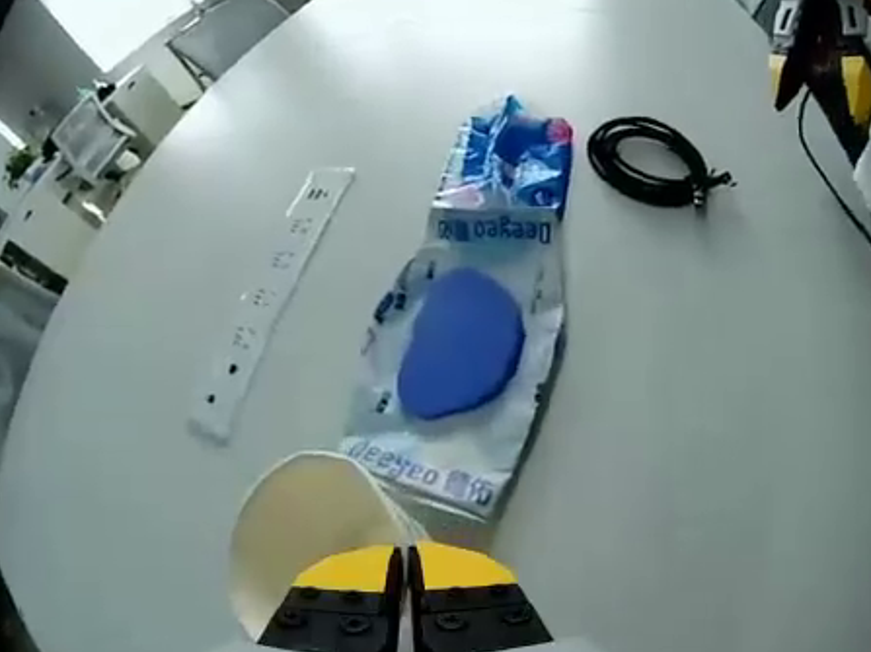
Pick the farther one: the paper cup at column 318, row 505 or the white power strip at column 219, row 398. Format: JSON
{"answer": "white power strip"}
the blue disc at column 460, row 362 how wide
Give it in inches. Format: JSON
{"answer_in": 2.9}
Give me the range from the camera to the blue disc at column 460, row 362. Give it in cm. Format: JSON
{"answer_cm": 25.5}
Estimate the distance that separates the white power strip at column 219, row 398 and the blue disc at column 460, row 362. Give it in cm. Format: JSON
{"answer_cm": 20.8}
